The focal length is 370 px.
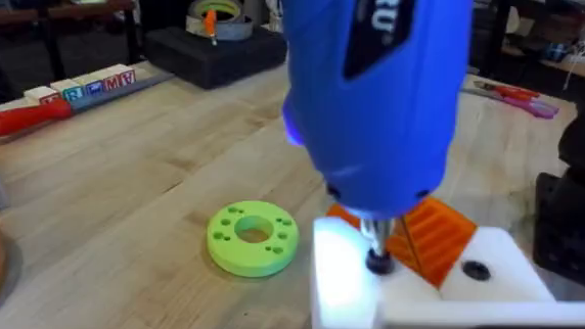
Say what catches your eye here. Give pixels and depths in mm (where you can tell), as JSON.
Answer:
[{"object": "screwdriver", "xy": [383, 84], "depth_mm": 101}, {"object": "white holder", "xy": [346, 287]}]

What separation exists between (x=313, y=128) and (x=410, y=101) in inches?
1.22

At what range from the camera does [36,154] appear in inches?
17.87

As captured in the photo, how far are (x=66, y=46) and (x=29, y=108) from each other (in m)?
3.076

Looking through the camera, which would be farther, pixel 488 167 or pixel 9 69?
pixel 9 69

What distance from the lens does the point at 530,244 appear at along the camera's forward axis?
42.1cm

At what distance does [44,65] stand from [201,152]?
9.290 feet

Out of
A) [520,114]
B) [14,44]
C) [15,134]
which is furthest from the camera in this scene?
[14,44]

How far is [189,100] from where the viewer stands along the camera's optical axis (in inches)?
24.21

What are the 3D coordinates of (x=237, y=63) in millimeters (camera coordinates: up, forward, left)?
(181, 675, 98)

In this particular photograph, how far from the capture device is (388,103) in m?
0.104

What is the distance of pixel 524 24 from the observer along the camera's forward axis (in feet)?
4.734

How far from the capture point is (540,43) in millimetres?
1393

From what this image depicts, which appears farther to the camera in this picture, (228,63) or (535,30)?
(535,30)

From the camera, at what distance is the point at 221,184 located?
0.446 metres

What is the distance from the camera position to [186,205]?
40.8cm

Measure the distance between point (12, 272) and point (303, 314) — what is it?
0.819ft

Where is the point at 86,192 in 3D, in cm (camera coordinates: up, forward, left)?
(-3.1, 40.9, 22.5)
